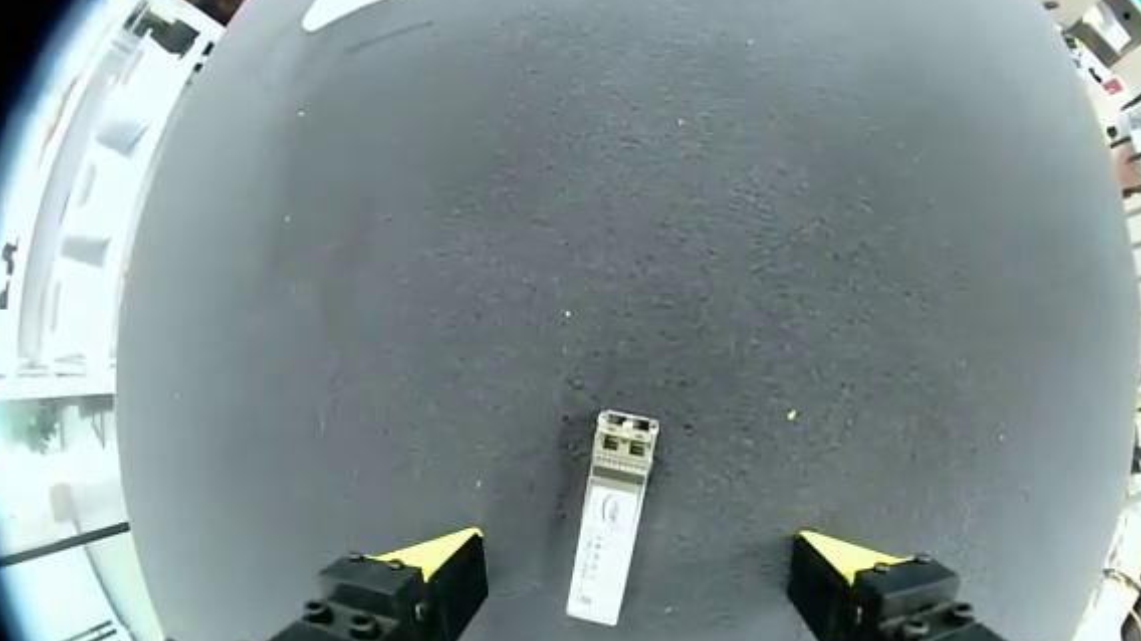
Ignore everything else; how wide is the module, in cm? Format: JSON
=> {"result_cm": 1.4}
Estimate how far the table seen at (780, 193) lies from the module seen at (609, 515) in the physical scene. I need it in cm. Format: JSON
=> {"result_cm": 9.3}
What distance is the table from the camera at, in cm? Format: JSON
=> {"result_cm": 10.0}
